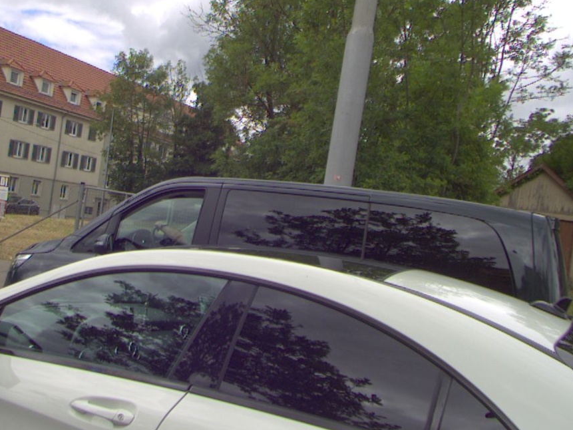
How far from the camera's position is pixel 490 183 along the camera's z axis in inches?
523

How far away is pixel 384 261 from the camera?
2509mm

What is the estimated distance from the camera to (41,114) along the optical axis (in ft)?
180

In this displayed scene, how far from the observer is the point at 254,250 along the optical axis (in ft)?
6.91

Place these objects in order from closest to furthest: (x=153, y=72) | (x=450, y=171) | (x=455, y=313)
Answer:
(x=455, y=313) < (x=450, y=171) < (x=153, y=72)

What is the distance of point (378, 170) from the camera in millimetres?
10724

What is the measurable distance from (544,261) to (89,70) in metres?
67.7

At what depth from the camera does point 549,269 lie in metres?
4.20

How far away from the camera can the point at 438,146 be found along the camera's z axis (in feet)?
39.4

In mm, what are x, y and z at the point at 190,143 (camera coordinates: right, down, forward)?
(-6737, -4757, 44677)

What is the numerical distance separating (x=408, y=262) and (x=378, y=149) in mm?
9264

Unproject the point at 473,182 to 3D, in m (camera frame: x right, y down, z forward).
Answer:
(3.19, -0.55, 12.18)

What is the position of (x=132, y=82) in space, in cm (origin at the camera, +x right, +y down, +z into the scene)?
(-1050, -864, 4331)

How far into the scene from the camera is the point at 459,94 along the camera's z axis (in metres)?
12.0

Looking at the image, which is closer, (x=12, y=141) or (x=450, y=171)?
(x=450, y=171)

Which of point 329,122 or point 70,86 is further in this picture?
point 70,86

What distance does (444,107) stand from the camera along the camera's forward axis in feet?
40.0

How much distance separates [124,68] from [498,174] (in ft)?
106

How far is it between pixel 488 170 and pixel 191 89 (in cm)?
3485

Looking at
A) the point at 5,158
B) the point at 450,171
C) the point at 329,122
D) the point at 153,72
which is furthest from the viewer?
the point at 5,158

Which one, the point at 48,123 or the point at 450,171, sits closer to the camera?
the point at 450,171

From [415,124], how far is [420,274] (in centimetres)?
1084

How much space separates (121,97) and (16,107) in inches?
621
